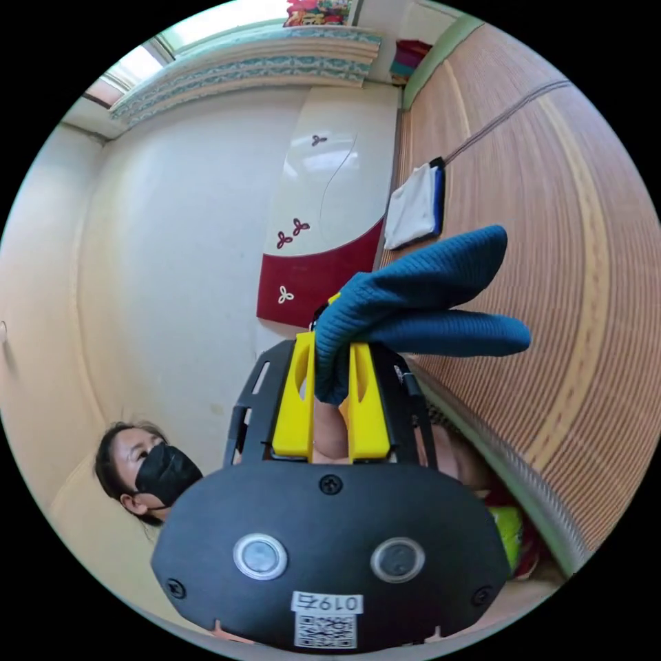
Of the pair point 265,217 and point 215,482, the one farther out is point 265,217.
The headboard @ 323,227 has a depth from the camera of 92 cm.
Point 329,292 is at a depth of 100 cm.
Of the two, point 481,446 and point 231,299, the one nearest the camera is point 481,446.
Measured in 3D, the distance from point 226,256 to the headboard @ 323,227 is 63 cm.
